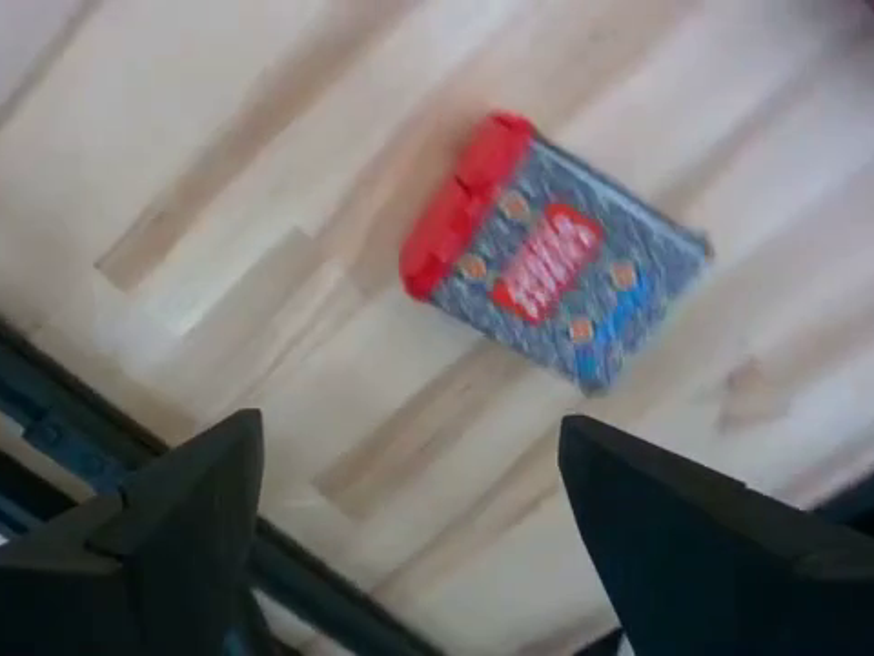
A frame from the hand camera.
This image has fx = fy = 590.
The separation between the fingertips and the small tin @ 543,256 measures 4.0 in.
